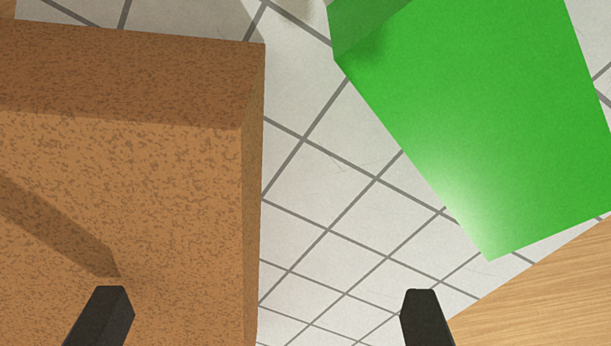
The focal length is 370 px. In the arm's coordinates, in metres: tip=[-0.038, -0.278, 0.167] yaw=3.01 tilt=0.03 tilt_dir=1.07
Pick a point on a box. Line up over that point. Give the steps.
Box: at (130, 182)
Where the gripper would land: (280, 168)
Gap right in the image ≈ -0.035 m
Gap up in the image ≈ 0.040 m (measured parallel to the ground, though from here the point appears below the landing spot)
Image right, in the arm's axes = (cos(yaw), sin(yaw)) = (cos(3.01), sin(3.01)) = (-0.991, 0.131)
Image up, in the arm's axes = (-sin(yaw), cos(yaw)) = (-0.131, -0.991)
Move = gap right · image right + gap up · image up = -0.035 · (-0.991, 0.131) + 0.040 · (-0.131, -0.991) = (0.029, -0.044) m
New position = tip + move = (-0.038, -0.278) + (0.029, -0.044) = (-0.009, -0.322) m
Length of the move = √(0.029² + (-0.044)²) = 0.053 m
Lined up before the move (within 0.02 m)? 0.053 ≥ 0.02, so no
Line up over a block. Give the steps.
Block: at (484, 109)
Where the gripper would land: (280, 168)
Gap right in the image ≈ 0.055 m
Gap up in the image ≈ 0.057 m
Image right, in the arm's axes = (cos(yaw), sin(yaw)) = (cos(3.01), sin(3.01)) = (-0.991, 0.131)
Image up, in the arm's axes = (-sin(yaw), cos(yaw)) = (-0.131, -0.991)
Move = gap right · image right + gap up · image up = 0.055 · (-0.991, 0.131) + 0.057 · (-0.131, -0.991) = (-0.062, -0.049) m
New position = tip + move = (-0.038, -0.278) + (-0.062, -0.049) = (-0.100, -0.327) m
Length of the move = √((-0.062)² + (-0.049)²) = 0.079 m
Lined up before the move (within 0.02 m)? 0.079 ≥ 0.02, so no
